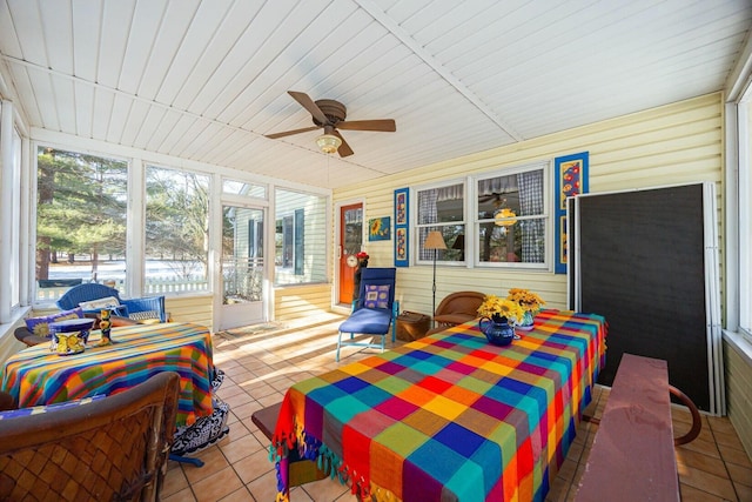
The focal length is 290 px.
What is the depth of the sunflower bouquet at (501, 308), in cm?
177.9
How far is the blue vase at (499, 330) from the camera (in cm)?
172.5
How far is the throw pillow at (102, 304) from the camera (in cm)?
278.7
